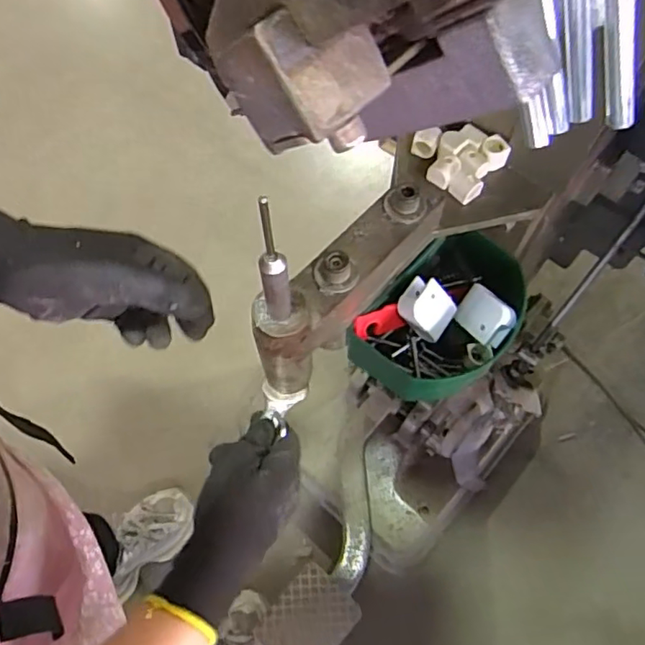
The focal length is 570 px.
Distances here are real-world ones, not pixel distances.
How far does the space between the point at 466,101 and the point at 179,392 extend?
1.32 metres

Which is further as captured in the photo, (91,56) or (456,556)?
(91,56)

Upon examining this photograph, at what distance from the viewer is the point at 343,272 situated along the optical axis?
0.39 meters

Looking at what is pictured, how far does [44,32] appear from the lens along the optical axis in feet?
6.69

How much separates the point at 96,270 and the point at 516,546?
1.19 metres

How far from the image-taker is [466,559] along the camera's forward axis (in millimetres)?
1253

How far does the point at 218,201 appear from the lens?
1.62 meters

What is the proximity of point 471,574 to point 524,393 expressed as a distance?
636 mm

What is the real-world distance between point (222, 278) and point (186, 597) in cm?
119.0

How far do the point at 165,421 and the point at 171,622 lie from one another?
1027 millimetres

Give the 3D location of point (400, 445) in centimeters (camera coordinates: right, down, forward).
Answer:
(15.9, 25.2, 116.0)

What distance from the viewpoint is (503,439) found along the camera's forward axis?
3.954 feet

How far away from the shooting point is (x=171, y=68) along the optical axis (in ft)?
6.00

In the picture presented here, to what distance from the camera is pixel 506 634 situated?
1162 millimetres

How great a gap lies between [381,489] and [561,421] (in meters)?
0.49

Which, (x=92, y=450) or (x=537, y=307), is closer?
(x=537, y=307)

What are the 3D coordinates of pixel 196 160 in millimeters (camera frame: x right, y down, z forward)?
(-373, -483, 1691)

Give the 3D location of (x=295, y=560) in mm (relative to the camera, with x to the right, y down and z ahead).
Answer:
(-55, 489, 1169)

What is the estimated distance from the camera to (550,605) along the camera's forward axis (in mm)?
1172

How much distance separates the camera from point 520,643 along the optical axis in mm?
1149

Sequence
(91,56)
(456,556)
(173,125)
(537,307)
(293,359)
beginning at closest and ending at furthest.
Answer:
1. (293,359)
2. (537,307)
3. (456,556)
4. (173,125)
5. (91,56)

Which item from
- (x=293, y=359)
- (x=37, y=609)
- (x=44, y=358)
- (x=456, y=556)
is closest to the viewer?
(x=293, y=359)
